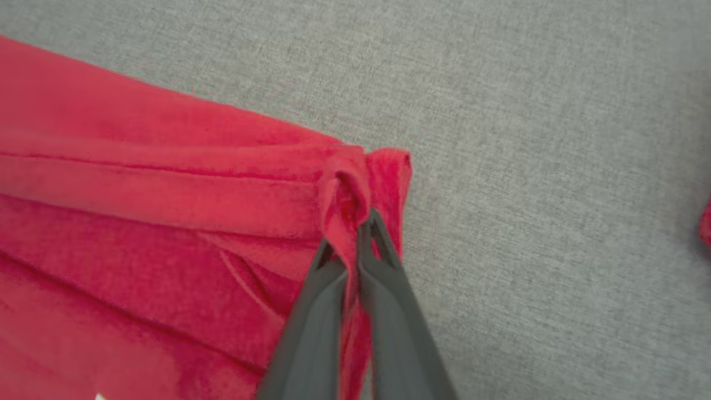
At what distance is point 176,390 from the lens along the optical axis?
115 mm

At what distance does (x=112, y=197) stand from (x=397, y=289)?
0.113m

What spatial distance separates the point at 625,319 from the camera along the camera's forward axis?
0.127 meters

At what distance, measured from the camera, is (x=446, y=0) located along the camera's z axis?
0.509 ft

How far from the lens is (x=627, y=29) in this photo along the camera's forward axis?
157 millimetres

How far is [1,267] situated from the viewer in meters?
0.124

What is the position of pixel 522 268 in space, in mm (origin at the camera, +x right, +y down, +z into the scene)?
(64, 26, 130)

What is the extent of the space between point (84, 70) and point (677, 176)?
0.260m

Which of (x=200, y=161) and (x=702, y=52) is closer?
(x=200, y=161)

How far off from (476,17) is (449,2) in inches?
0.57

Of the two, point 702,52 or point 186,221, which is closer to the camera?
point 186,221

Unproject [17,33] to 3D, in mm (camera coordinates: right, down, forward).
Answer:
(-166, -82, 147)

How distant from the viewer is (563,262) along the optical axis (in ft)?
0.427

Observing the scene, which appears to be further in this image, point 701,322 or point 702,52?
point 702,52

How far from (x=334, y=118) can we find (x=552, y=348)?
0.399ft

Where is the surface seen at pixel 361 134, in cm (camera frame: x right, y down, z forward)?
(0.3, -2.7, 13.9)

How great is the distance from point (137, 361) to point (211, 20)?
147 millimetres

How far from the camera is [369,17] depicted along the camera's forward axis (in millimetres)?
151

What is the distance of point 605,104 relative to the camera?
146mm

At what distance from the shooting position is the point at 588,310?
5.00 inches

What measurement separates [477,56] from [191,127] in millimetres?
128
